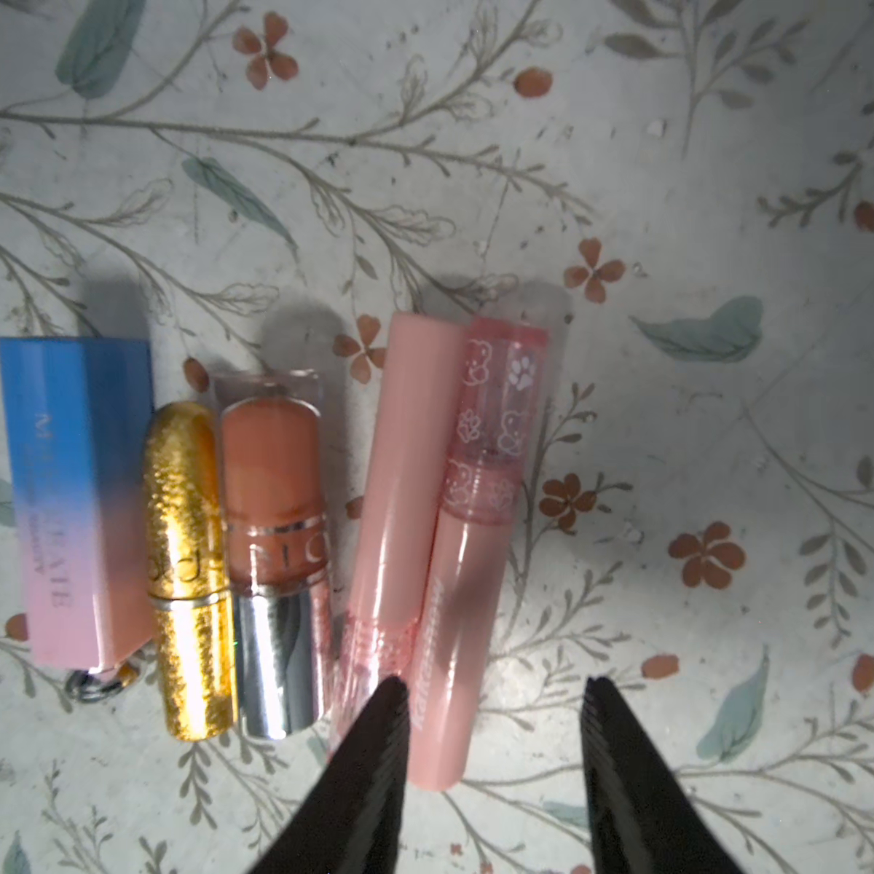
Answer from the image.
- side-to-side offset of the blue-to-pink box at <73, 491> from fingertips
Measure in cm. Just the number. Positive means right.
= -9.2
- Estimate depth: the blue-to-pink box at <73, 491>. Measure in cm. Just the number.
= 10.4
- Give the vertical distance between the gripper's pointing direction and the blue-to-pink box at <73, 491> in the hand-mounted camera view. Measure in cm. Just the number. Count down as positive.
= -3.0
